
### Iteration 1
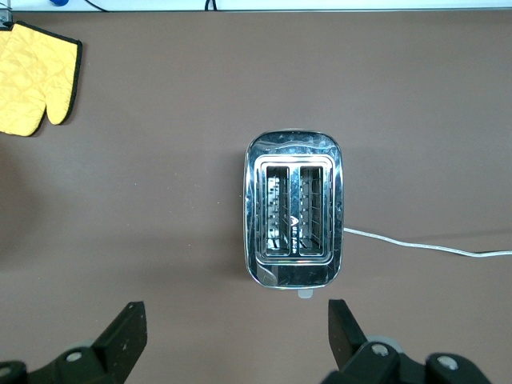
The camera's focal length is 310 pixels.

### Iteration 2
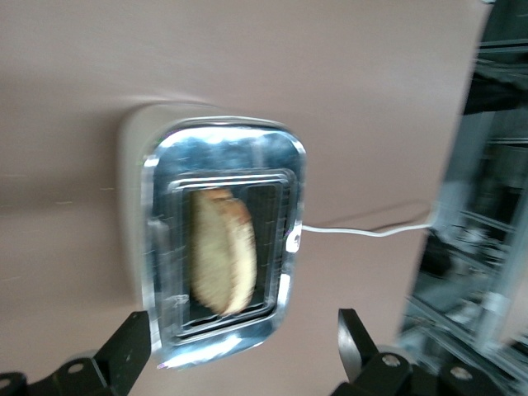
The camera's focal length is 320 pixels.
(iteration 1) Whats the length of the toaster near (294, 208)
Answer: 0.25 m
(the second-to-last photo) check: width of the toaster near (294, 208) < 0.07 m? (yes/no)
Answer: no
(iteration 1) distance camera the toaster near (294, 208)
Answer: 0.48 m
